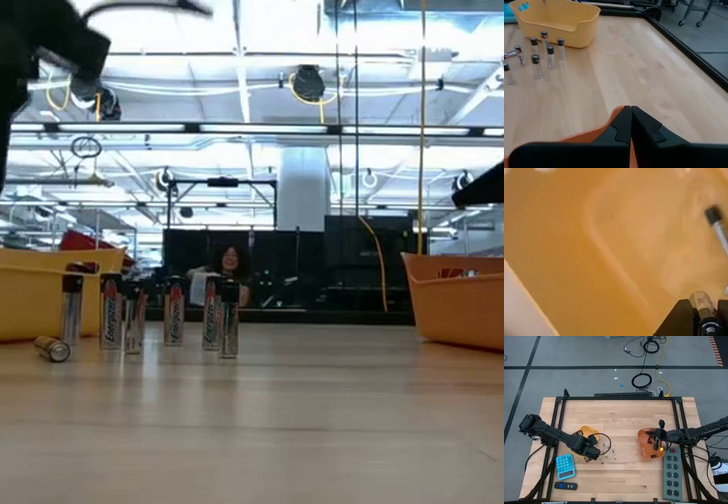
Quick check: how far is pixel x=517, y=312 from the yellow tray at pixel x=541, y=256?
13.0 cm
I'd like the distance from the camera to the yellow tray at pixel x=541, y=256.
22.8 cm
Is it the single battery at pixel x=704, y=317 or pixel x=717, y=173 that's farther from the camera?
pixel x=717, y=173
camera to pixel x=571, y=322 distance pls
21.0 cm
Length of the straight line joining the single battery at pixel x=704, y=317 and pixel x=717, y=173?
14.7 cm
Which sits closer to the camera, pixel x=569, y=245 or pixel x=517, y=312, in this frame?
pixel x=569, y=245
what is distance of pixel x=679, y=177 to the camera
21.3 cm
